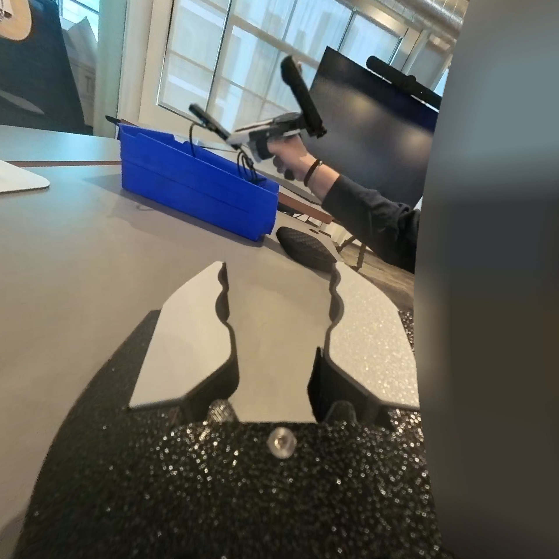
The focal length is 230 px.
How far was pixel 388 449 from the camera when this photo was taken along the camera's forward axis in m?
0.049

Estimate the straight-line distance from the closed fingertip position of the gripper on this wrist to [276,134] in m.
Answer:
0.378

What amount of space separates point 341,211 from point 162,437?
0.490 m

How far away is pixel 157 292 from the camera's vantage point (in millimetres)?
241

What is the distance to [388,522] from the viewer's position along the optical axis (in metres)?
0.040

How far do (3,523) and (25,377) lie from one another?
70 mm

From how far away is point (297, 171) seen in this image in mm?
469

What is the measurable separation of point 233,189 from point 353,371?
0.407m

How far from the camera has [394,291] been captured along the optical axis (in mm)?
3145

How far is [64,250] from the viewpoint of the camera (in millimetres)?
235

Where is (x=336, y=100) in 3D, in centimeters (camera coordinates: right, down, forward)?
(57.0, -180.5, 236.2)

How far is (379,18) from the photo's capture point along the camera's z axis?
306.3 cm

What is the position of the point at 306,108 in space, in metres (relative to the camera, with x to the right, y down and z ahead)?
(0.047, -0.297, 0.407)

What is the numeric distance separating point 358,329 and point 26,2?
0.583 metres

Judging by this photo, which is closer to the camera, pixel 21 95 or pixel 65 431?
pixel 65 431

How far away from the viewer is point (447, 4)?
2457mm

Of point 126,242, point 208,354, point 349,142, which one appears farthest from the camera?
point 349,142

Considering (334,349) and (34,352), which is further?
(34,352)

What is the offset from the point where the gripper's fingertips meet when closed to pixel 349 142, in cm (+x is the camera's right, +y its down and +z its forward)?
(75.5, -146.6, 238.7)

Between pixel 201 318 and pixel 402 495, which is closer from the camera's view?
pixel 402 495

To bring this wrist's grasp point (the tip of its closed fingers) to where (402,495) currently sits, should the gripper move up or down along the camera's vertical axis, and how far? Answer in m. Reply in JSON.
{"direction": "down", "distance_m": 0.048}

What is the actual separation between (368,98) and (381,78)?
7.23 inches

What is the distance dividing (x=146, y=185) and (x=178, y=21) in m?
4.523

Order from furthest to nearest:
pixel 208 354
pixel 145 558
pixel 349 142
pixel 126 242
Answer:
pixel 349 142
pixel 126 242
pixel 208 354
pixel 145 558

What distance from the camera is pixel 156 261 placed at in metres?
0.283

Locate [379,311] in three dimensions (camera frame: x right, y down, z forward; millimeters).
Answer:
(39, 12, 91)

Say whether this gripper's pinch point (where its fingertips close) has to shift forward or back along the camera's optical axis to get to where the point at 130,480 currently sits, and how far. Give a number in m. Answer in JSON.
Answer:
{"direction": "back", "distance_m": 0.100}
